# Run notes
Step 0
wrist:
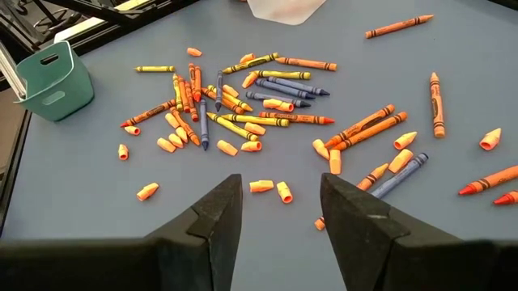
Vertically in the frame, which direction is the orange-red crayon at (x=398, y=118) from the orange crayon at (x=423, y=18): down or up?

down

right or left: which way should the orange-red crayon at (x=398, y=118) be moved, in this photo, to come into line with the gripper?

left

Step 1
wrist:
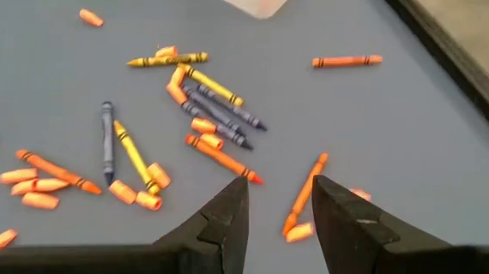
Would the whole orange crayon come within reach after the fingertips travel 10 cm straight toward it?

nope

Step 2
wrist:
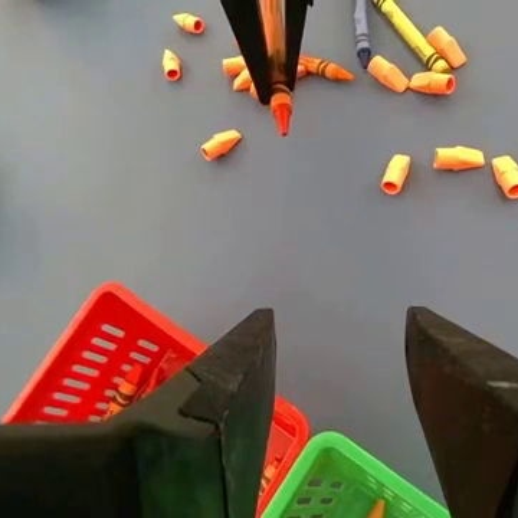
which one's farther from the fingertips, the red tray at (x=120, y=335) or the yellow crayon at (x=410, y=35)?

yellow crayon

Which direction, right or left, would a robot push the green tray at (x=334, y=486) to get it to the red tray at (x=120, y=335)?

left

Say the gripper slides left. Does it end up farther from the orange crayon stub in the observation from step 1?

nope

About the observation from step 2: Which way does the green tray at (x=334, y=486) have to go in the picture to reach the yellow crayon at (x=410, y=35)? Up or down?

up

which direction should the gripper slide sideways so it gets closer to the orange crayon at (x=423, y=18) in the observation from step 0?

right

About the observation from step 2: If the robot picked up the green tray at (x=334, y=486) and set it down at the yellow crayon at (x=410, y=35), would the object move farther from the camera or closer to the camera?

farther

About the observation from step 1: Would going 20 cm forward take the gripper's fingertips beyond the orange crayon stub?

yep

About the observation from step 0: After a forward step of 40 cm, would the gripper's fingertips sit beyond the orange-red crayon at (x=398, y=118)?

yep

